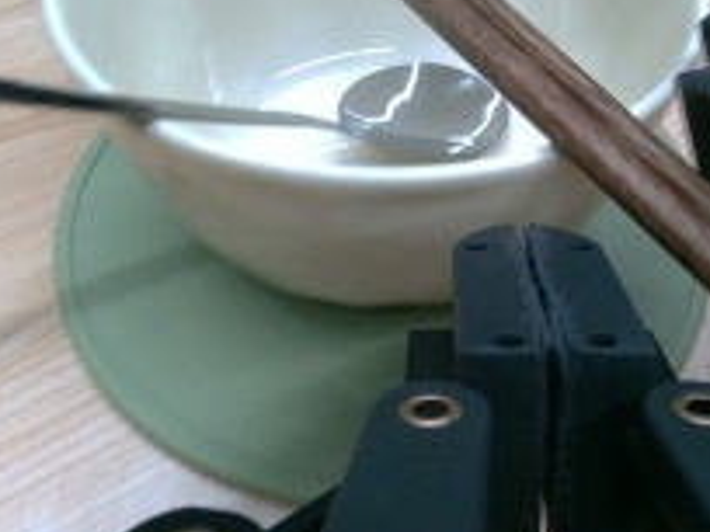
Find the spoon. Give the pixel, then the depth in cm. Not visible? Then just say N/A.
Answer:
(419, 116), 24.3 cm
